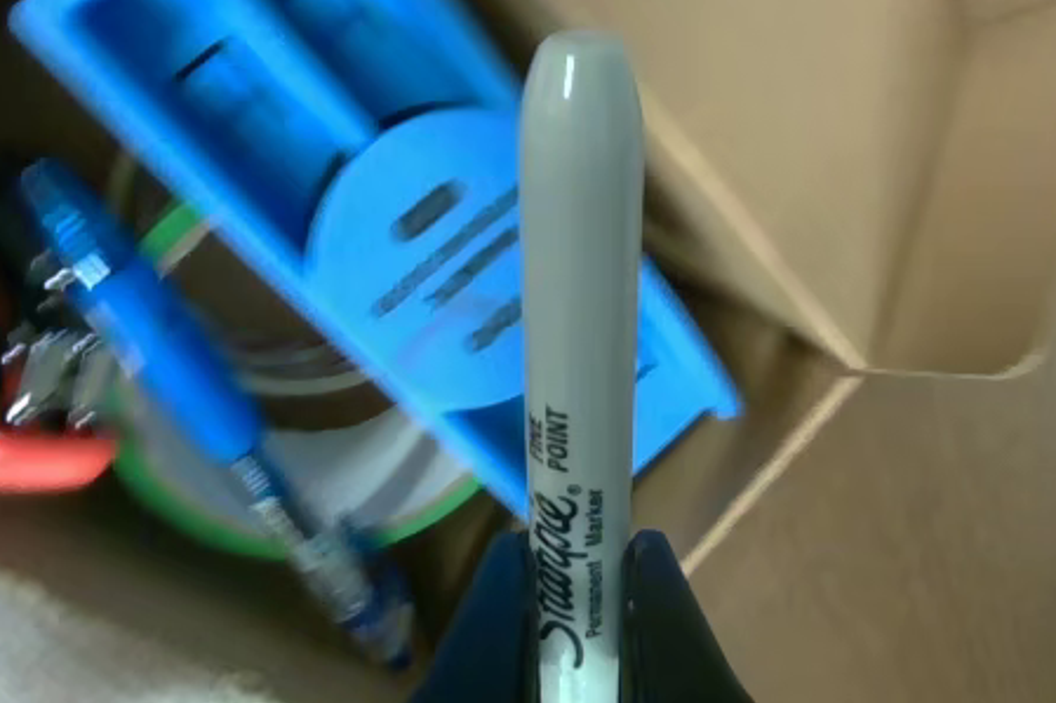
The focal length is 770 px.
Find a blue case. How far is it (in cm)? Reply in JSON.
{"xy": [252, 29], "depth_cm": 11.7}
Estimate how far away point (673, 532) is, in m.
0.186
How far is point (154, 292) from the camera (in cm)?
11.9
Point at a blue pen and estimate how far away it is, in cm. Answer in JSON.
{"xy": [132, 309], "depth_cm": 11.7}
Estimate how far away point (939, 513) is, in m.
0.377
